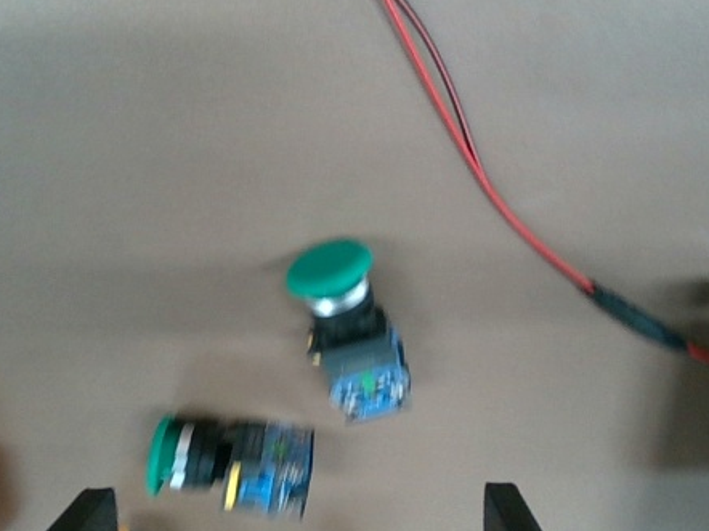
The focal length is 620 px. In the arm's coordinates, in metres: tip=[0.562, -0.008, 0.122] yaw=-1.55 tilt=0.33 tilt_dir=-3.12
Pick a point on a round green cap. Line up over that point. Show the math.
Round green cap: at (329, 268)
Going straight down, the gripper lands at: (317, 308)
Error right in the picture: about 0.005 m
Error up in the picture: about 0.015 m
Picture right, in the arm's axes = (cos(yaw), sin(yaw)) = (cos(-1.55), sin(-1.55)) = (0.021, -1.000)
Picture up, in the arm's axes = (-sin(yaw), cos(yaw)) = (1.000, 0.021)
Move = error right * picture right + error up * picture up = 0.005 * (0.021, -1.000) + 0.015 * (1.000, 0.021) = (0.015, -0.005) m
Goal = tip + move = (0.562, -0.008) + (0.015, -0.005) = (0.577, -0.013) m
Length of the move = sqrt(0.015^2 + (-0.005)^2) = 0.016 m
Lined up to begin with (within 0.02 m)? 0.016 < 0.02, so yes
